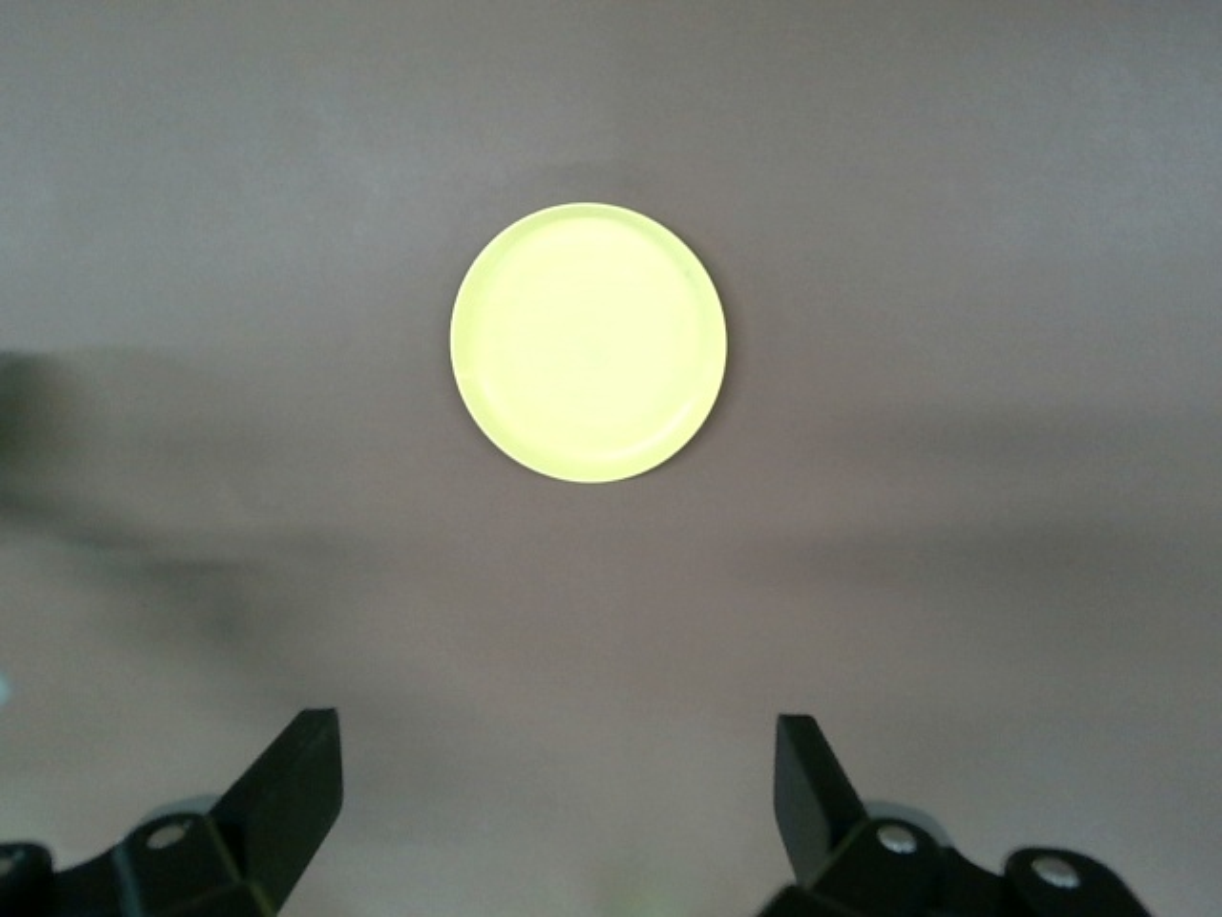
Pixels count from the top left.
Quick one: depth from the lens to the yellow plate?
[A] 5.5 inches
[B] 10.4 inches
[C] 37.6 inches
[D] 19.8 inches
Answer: [D]
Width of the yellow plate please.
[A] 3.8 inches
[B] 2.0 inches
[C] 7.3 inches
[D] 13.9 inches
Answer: [C]
